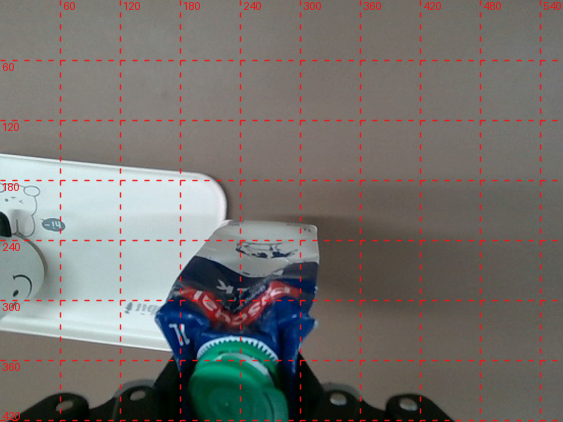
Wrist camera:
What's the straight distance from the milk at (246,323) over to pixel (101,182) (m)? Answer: 0.372
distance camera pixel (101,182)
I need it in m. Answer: 0.433
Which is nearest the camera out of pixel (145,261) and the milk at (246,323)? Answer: milk at (246,323)
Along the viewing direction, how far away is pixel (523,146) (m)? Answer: 0.415
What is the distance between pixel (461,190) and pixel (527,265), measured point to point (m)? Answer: 0.119
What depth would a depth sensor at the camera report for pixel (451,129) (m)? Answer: 0.413
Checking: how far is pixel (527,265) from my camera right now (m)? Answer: 0.445
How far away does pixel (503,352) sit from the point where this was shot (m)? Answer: 0.472
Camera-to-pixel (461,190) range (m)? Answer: 0.427
